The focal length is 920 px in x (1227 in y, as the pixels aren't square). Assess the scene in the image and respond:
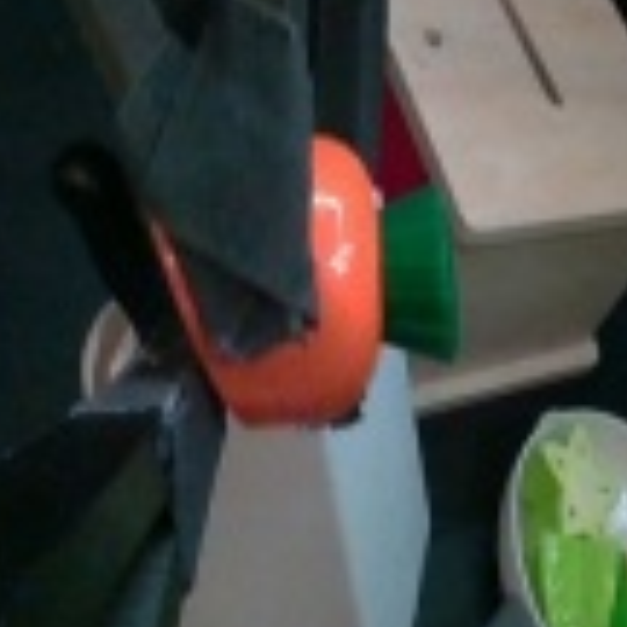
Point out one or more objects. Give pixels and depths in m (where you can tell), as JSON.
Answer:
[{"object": "carrot", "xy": [345, 310]}, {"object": "drawer", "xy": [519, 66], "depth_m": 0.400}]

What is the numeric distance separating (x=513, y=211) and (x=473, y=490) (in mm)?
115

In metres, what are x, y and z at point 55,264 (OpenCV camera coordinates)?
(-0.111, -0.016, 0.405)

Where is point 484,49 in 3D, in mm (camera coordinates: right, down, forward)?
(76, -88, 397)

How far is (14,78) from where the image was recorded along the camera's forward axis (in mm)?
449

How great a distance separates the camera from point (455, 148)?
14.08 inches

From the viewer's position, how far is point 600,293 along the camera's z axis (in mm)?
431

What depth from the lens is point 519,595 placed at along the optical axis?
36.5 centimetres

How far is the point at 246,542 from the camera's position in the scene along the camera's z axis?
0.302 m

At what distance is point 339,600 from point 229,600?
1.73 inches

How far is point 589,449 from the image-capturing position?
1.349 feet

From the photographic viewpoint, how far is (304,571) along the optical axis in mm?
296

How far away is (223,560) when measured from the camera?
31.2 cm
